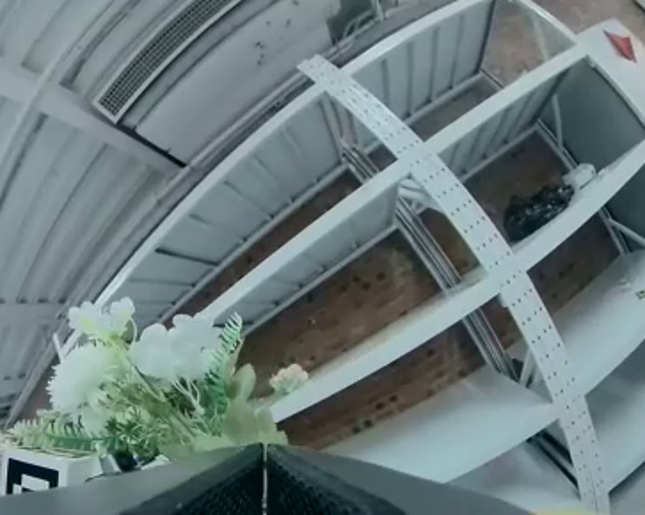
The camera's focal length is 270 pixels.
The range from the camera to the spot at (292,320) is 1.44 m.
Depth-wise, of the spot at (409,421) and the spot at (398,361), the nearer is the spot at (409,421).
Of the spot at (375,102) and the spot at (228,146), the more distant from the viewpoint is the spot at (228,146).
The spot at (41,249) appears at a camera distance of 1.46 m.
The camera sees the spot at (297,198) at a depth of 1.50 m.
